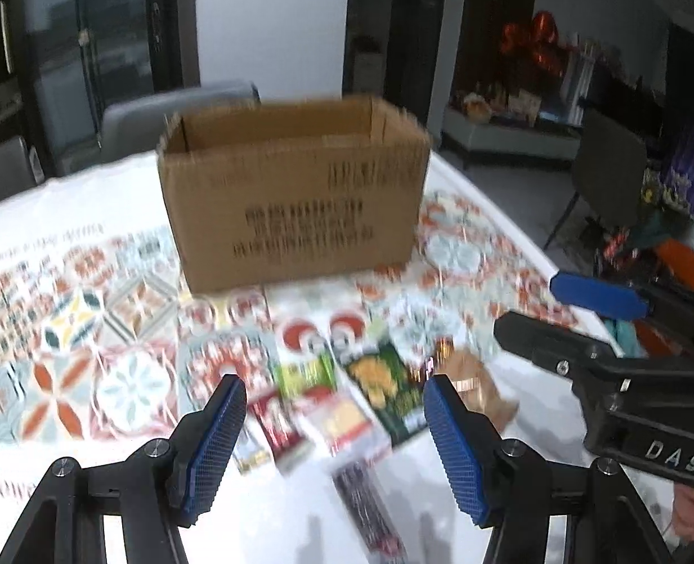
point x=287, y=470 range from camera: 22.1cm
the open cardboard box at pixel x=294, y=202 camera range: 28.5cm
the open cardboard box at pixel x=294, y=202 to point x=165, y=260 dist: 19.7cm
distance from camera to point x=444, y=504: 20.7cm
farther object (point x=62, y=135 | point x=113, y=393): point x=62, y=135
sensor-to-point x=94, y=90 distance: 103.0cm
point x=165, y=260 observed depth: 37.2cm
